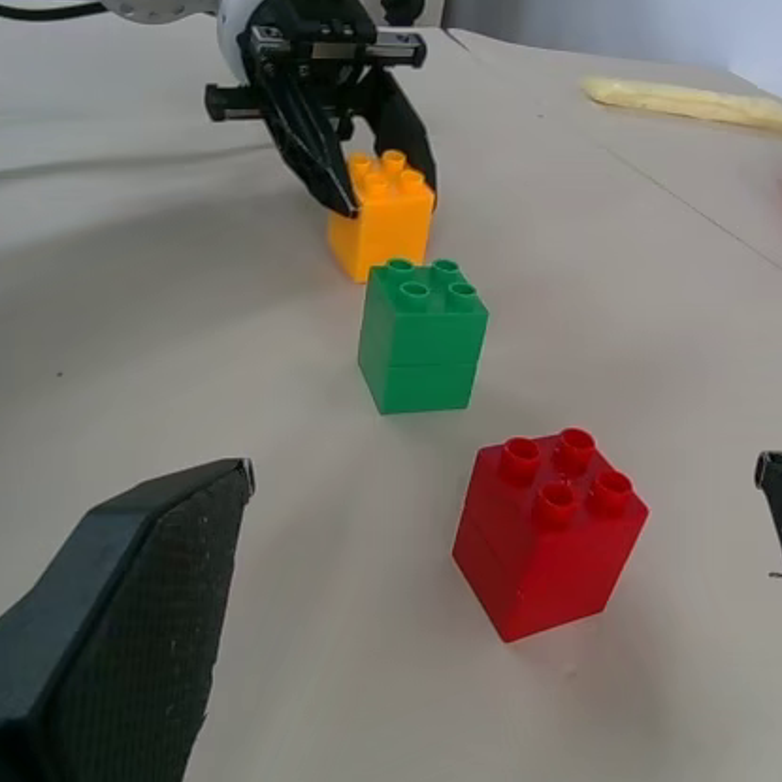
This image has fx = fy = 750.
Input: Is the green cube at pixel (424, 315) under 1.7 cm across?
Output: No.
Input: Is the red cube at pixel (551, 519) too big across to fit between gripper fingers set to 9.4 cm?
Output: No.
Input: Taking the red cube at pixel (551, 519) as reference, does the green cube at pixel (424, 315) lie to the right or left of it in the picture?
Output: Left.
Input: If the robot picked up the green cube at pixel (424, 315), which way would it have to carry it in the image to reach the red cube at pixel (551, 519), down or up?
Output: Down.
